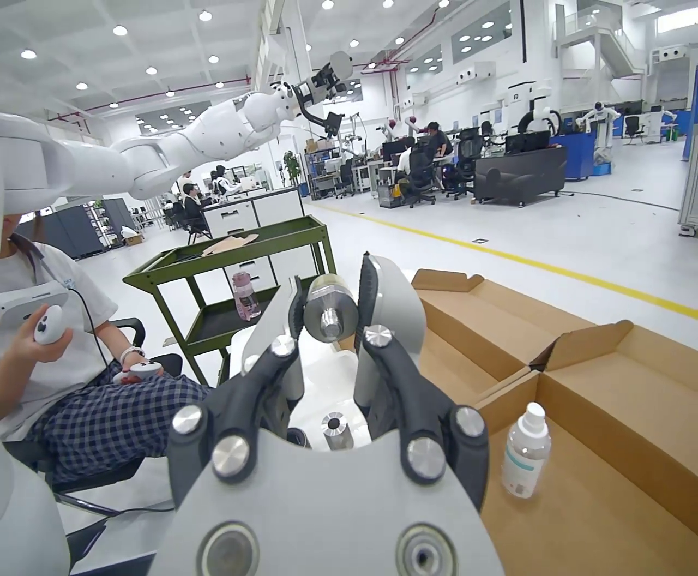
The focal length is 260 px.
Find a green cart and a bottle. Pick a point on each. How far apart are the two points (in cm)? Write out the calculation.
Green cart: at (240, 257), depth ≈ 93.2 cm
Bottle: at (524, 450), depth ≈ 23.3 cm
Offset in the image plane ≈ 57.7 cm
Depth offset = 93.2 − 23.3 = 69.9 cm
Straight-line distance = √(offset in the image plane² + depth offset²) = √(57.7² + 69.9²) = 90.6 cm
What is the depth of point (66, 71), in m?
4.21
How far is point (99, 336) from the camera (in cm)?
70.8
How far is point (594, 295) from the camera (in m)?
1.40
